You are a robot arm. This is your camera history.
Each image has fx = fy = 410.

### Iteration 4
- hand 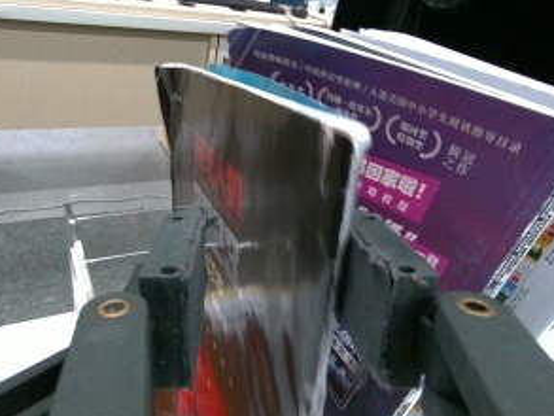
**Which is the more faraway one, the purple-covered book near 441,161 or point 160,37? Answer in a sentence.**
Point 160,37 sits farther back.

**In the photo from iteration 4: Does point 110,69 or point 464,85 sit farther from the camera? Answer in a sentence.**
Point 110,69 is farther.


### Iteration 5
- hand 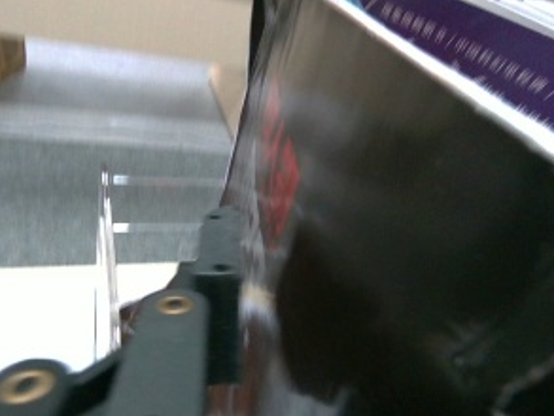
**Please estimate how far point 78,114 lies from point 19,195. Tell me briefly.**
Around 50 cm.

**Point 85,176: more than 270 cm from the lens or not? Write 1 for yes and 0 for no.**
0

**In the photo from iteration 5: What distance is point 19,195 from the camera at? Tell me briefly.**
Roughly 117 cm.

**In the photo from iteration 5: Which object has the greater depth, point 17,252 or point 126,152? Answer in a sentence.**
Point 126,152 sits farther back.

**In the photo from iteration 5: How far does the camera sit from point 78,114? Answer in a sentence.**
It's about 154 cm away.

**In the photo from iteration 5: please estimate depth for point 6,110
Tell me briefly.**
About 141 cm.

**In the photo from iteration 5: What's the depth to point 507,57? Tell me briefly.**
Estimated at 15 cm.

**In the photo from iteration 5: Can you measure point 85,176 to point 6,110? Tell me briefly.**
About 45 cm apart.

